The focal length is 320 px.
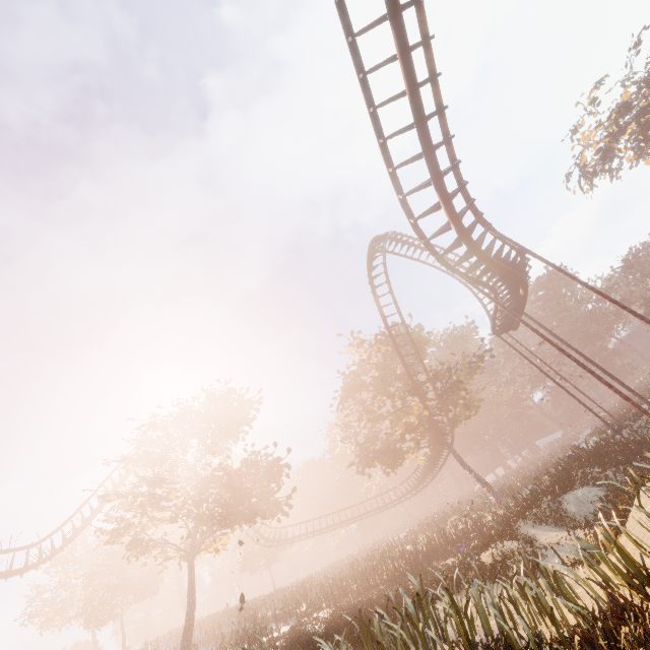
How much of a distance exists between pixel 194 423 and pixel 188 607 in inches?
380

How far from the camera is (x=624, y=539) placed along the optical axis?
7867 millimetres

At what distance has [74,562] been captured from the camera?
48.1 m

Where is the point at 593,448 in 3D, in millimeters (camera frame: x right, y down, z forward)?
(15162, 6965, 18344)

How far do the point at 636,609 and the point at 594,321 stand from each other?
7141 cm

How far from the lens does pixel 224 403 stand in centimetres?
2294

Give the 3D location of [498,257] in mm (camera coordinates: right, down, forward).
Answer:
(7305, -2849, 13711)

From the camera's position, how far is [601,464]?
16078mm

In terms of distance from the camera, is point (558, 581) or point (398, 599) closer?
point (558, 581)

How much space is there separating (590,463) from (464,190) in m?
16.2

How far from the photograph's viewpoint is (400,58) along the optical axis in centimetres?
901

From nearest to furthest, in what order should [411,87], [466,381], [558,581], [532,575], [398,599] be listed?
[558,581]
[411,87]
[532,575]
[398,599]
[466,381]

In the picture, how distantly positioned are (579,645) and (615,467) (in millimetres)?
14638

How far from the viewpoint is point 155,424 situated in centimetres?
2138

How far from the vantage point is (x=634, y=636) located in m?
3.98

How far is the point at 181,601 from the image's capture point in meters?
48.8

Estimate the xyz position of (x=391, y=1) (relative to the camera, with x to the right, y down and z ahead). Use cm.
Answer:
(170, -826, 830)

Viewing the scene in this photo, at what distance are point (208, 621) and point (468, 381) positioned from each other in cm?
3586

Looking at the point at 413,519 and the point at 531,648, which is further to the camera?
the point at 413,519

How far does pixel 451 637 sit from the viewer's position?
774 cm

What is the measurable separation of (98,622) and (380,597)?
43292mm

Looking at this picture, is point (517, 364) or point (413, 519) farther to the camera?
point (517, 364)

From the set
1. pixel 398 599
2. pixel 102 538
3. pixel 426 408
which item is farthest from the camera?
pixel 102 538
